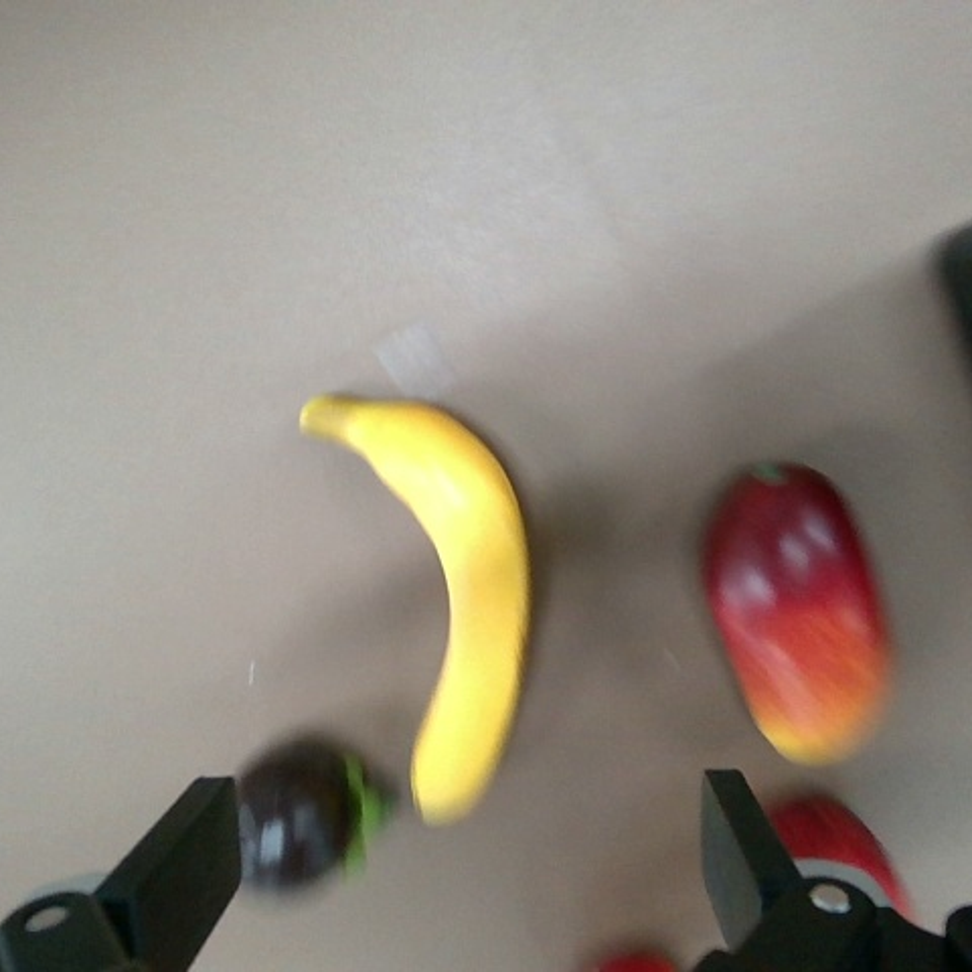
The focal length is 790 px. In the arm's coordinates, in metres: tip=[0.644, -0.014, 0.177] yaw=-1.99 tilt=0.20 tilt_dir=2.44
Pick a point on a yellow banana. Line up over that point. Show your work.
Yellow banana: pixel (468, 588)
Where the gripper would land: (519, 545)
Offset right in the picture ~ -0.020 m
Offset up in the picture ~ -0.017 m
Picture right, in the arm's axes = (cos(yaw), sin(yaw)) = (cos(-1.99), sin(-1.99)) = (-0.407, -0.913)
Picture up, in the arm's axes = (-sin(yaw), cos(yaw)) = (0.913, -0.407)
Move = offset right * picture right + offset up * picture up = -0.020 * (-0.407, -0.913) + (-0.017) * (0.913, -0.407) = (-0.007, 0.025) m
Target = tip + move = (0.644, -0.014) + (-0.007, 0.025) = (0.637, 0.011) m
Length of the move = sqrt((-0.007)**2 + 0.025**2) = 0.026 m
Lined up to begin with (within 0.02 m)? 0.026 >= 0.02, so no
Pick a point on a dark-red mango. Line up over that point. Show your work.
Dark-red mango: pixel (800, 608)
Where the gripper would land: (519, 545)
Offset right in the picture ~ 0.104 m
Offset up in the picture ~ -0.016 m
Picture right, in the arm's axes = (cos(yaw), sin(yaw)) = (cos(-1.99), sin(-1.99)) = (-0.407, -0.913)
Picture up, in the arm's axes = (-sin(yaw), cos(yaw)) = (0.913, -0.407)
Move = offset right * picture right + offset up * picture up = 0.104 * (-0.407, -0.913) + (-0.016) * (0.913, -0.407) = (-0.057, -0.088) m
Target = tip + move = (0.644, -0.014) + (-0.057, -0.088) = (0.587, -0.102) m
Length of the move = sqrt((-0.057)**2 + (-0.088)**2) = 0.105 m
Lined up to begin with (within 0.02 m)? 0.105 >= 0.02, so no
